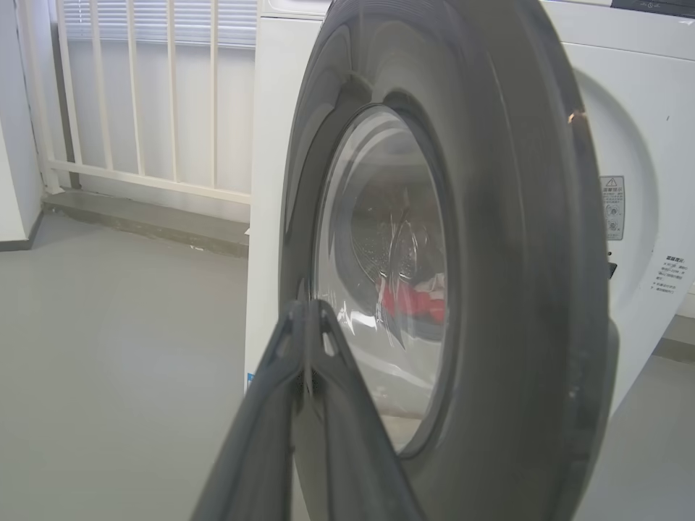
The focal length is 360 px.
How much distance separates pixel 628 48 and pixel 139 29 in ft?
4.328

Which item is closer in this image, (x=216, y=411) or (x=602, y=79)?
(x=602, y=79)

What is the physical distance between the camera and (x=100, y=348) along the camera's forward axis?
32.09 inches

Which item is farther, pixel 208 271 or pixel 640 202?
pixel 208 271

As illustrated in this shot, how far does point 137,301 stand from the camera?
1.015 metres

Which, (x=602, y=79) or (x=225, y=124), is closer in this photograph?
(x=602, y=79)

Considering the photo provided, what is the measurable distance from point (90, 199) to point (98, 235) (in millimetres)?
212

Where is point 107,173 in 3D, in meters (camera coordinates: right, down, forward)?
(-1.001, -0.365, 1.346)

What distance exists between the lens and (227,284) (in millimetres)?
1175

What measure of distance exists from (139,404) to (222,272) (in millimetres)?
613

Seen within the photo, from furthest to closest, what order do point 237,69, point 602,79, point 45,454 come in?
1. point 237,69
2. point 45,454
3. point 602,79

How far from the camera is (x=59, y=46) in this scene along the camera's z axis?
1111mm

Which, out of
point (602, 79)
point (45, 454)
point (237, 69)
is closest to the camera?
point (602, 79)

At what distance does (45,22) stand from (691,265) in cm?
182.0

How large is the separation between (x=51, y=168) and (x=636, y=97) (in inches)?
73.15

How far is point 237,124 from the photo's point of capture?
1.183 m

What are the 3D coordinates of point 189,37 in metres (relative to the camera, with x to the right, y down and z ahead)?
(-0.506, -0.723, 1.050)

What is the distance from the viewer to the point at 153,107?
1200mm

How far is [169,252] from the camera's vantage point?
1331mm

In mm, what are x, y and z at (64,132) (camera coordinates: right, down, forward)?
(-1171, -531, 1294)

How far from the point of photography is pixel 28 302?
36.72 inches

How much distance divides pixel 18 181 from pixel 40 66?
0.442 meters

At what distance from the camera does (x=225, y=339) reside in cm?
91.4
